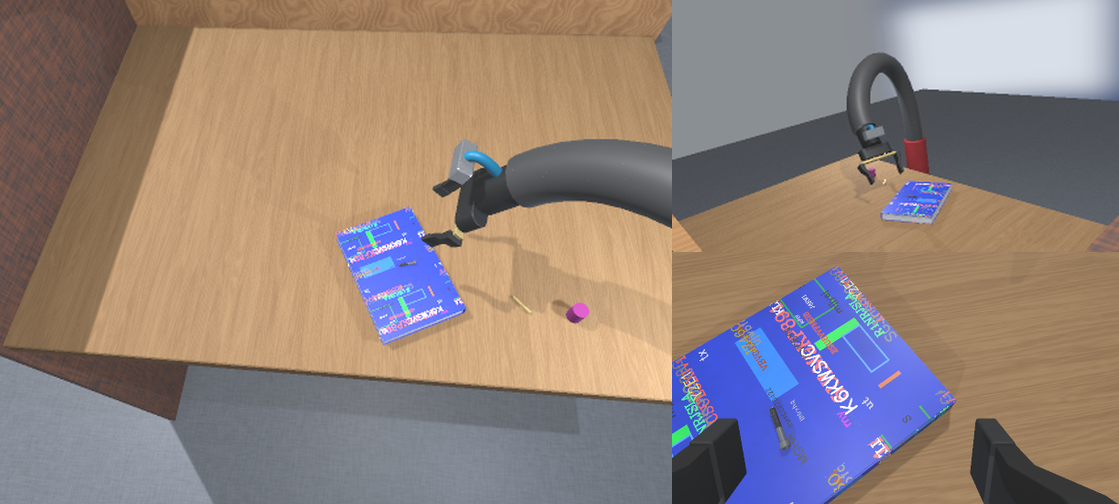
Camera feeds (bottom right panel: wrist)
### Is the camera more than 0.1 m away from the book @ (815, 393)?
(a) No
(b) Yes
(b) Yes

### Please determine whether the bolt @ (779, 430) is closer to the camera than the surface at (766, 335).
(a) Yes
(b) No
(a) Yes

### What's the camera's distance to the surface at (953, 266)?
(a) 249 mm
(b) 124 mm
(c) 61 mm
(a) 249 mm

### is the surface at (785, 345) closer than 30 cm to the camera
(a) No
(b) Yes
(b) Yes

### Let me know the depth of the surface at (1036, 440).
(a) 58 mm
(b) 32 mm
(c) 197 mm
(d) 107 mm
(c) 197 mm

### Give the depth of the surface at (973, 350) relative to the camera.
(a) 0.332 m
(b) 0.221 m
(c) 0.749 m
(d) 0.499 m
(b) 0.221 m

